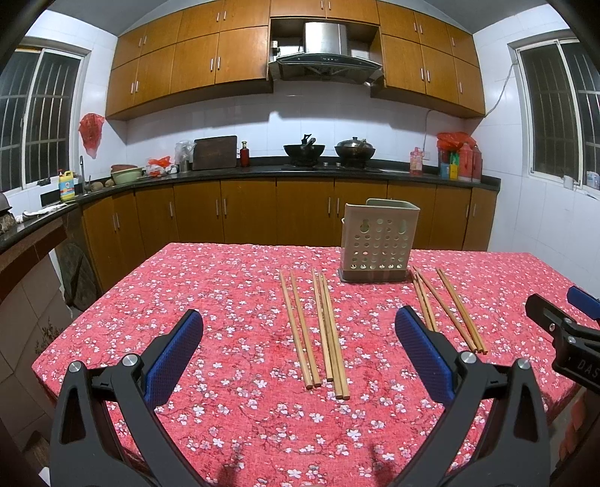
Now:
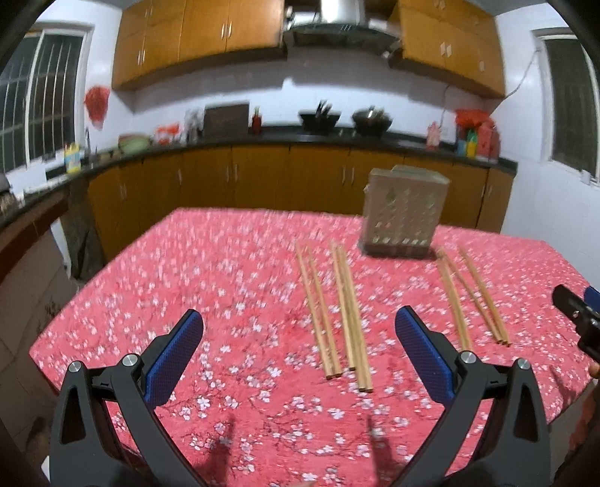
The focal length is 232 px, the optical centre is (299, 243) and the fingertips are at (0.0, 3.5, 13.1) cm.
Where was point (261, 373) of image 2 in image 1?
[249, 385]
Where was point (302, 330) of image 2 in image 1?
[285, 349]
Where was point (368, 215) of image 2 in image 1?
[345, 245]
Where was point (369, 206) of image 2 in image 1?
[346, 237]
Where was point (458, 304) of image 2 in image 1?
[433, 320]
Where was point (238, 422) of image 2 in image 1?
[230, 426]
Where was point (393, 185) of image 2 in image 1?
[367, 215]
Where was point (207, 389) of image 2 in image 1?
[202, 398]
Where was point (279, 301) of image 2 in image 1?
[265, 324]
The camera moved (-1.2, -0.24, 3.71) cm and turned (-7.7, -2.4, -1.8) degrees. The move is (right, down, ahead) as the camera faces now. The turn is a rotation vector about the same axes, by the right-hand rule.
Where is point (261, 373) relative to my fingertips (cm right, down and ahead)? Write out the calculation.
In image 1: (249, 385)
Lens distortion: too large to triangulate
Estimated depth ≈ 18.8 cm
Right of the camera ≈ -3.5 cm
Down from the camera ≈ 12.0 cm
From the fingertips = (right, down, depth) - fingertips = (-3.5, 12.0, 18.8) - (0.0, 3.5, 13.1) = (-3.5, 8.5, 5.7) cm
Between the fingers? no
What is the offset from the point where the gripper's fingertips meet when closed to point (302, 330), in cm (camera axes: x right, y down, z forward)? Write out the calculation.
In image 1: (285, 349)
Lens distortion: too large to triangulate
Estimated depth ≈ 23.8 cm
Right of the camera ≈ 0.3 cm
Down from the camera ≈ 9.4 cm
From the fingertips = (right, down, depth) - fingertips = (0.3, 9.4, 23.8) - (0.0, 3.5, 13.1) = (0.3, 5.9, 10.7) cm
Between the fingers? no
